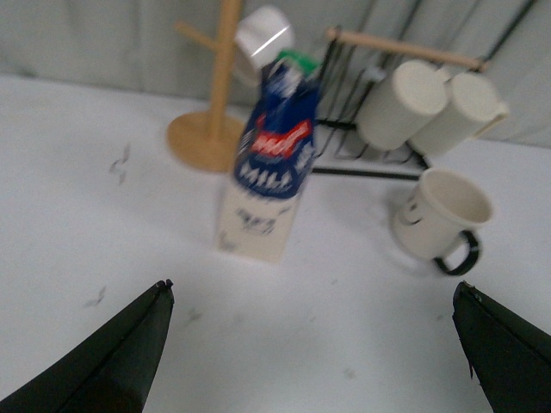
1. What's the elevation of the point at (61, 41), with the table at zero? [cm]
7.5
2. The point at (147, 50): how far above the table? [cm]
8.3
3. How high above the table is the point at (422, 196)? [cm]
8.0
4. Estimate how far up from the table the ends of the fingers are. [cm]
23.3
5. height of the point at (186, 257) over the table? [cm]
0.0
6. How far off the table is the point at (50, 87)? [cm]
0.0
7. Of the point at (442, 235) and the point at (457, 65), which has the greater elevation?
point at (457, 65)
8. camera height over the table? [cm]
31.9
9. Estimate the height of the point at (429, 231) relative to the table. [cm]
5.3
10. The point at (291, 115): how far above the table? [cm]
17.8
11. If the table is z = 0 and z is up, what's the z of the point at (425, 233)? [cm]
4.7
